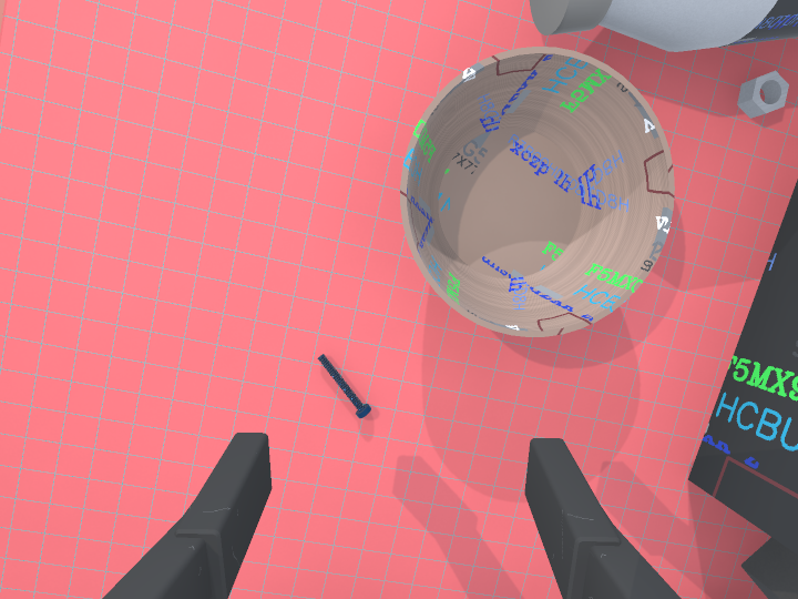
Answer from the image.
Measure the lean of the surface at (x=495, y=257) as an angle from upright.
90°
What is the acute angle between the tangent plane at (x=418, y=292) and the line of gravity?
90°
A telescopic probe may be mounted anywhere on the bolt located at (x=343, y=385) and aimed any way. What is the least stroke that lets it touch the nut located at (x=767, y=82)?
0.172 m
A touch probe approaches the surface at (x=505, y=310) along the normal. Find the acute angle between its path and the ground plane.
28°
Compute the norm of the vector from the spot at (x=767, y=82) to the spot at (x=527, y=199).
0.099 m
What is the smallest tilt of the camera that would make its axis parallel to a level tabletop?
81°
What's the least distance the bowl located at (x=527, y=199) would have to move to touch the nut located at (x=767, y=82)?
0.060 m
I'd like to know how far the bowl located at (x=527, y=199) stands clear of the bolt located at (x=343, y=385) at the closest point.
0.049 m
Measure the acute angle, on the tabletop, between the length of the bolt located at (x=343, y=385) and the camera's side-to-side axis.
54°
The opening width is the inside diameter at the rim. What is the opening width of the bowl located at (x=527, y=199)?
0.077 m
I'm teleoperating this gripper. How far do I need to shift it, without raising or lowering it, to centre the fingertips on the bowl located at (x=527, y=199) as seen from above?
0.078 m
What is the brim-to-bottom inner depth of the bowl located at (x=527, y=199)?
0.026 m
